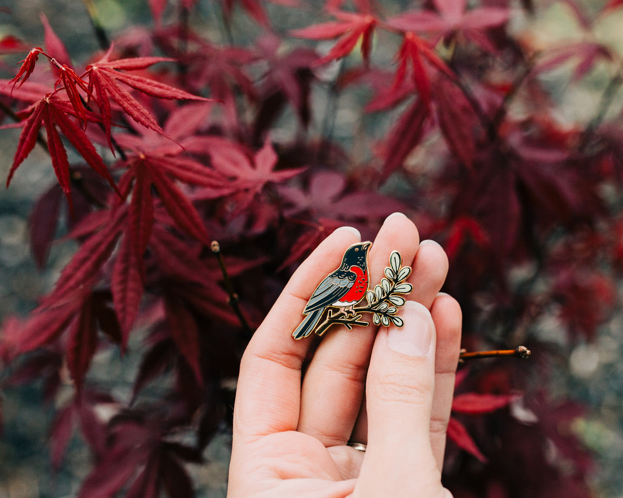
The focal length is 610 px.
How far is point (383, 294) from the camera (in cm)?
18.7
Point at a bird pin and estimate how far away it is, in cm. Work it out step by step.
Position in the image: (354, 292)
Edges: (292, 333), (410, 268)
Size in the image = √((410 − 292)² + (333 − 268)²) = 135 px
True size ≈ 4.2 cm
Depth = focal length × true size / size in the image = 610 × 4.2 / 135 = 19.0 cm
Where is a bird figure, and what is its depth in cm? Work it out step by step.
Position in the image: (338, 289)
Edges: (296, 339), (370, 243)
Size in the image = √((370 − 296)² + (339 − 243)²) = 121 px
True size ≈ 3.8 cm
Depth = focal length × true size / size in the image = 610 × 3.8 / 121 = 19.2 cm
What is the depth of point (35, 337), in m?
0.20
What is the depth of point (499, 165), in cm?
24.3
